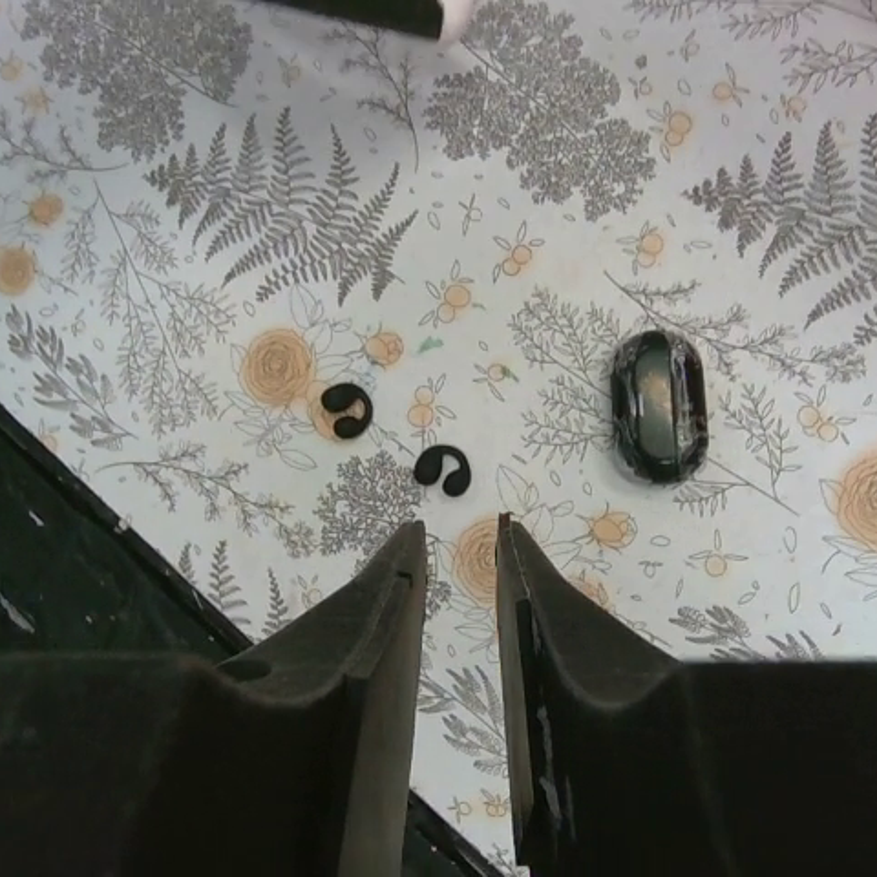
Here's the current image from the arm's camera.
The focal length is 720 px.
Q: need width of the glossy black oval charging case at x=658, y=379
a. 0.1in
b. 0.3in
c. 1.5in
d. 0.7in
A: c. 1.5in
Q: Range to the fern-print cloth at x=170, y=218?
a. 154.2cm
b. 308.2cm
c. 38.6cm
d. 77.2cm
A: c. 38.6cm
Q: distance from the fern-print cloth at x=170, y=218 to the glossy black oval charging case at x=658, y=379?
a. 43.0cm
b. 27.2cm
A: b. 27.2cm
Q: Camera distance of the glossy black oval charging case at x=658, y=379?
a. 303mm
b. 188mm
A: a. 303mm
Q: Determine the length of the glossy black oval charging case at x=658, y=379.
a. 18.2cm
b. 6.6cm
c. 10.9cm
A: b. 6.6cm
